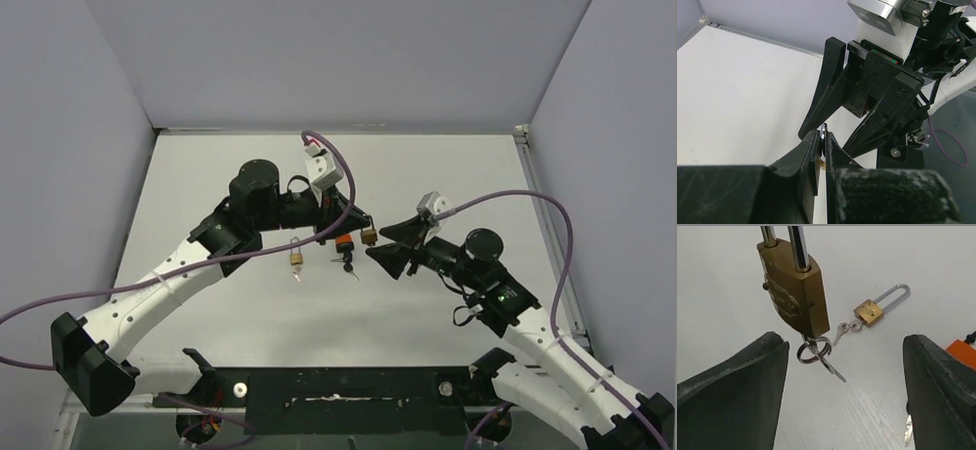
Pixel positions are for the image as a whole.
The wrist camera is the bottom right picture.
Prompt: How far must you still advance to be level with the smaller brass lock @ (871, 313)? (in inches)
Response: Roughly 7.8 inches

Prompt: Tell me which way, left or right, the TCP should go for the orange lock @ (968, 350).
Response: Right

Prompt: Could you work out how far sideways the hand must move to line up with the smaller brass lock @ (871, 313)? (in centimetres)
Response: Right 2.9 centimetres

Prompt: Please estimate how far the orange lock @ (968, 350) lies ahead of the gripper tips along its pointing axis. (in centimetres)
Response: Roughly 13.2 centimetres

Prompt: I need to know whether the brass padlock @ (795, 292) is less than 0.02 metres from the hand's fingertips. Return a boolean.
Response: False

